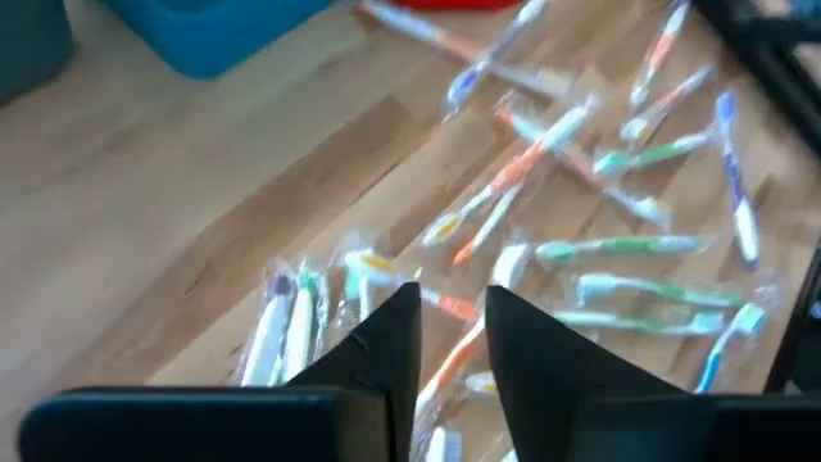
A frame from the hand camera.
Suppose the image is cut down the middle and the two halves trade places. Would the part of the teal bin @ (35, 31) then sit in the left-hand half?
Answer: No
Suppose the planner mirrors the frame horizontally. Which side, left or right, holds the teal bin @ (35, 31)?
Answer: Right
